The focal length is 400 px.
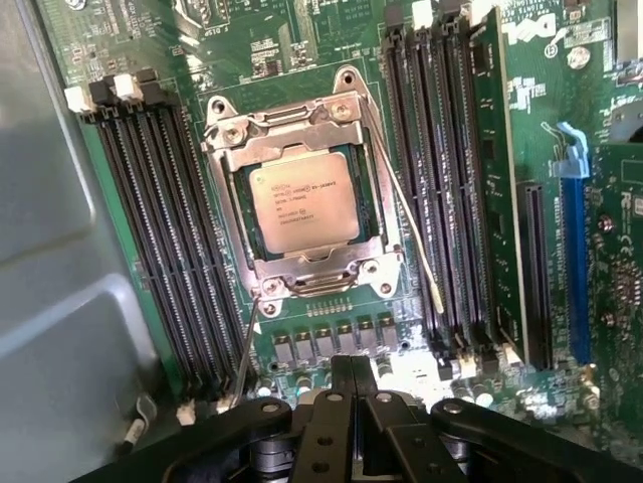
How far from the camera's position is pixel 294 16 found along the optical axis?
15.8 centimetres

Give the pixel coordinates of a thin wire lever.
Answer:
(402, 201)

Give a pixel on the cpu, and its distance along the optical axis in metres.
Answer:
[302, 206], 0.171 metres

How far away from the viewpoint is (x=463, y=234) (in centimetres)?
17.6

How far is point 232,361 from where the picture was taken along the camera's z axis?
20.0cm

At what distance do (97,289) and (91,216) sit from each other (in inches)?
1.27

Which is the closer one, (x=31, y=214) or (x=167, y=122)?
(x=31, y=214)

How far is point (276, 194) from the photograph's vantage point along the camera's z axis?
17.0 centimetres

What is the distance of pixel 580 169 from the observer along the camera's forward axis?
0.511ft

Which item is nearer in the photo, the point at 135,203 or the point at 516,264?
the point at 516,264

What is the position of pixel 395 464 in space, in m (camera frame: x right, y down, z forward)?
(0.015, 0.044, 0.079)

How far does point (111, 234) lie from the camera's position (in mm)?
183

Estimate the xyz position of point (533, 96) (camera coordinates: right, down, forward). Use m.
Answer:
(0.089, -0.063, 0.163)

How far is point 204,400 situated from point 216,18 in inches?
6.75

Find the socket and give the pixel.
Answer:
(236, 132)

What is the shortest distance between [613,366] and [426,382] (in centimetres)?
8.1

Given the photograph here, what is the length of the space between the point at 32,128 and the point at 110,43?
0.05m

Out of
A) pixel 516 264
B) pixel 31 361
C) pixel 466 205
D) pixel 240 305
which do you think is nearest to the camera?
pixel 31 361

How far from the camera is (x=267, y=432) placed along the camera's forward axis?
0.09 m

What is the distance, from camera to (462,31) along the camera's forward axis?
149 millimetres
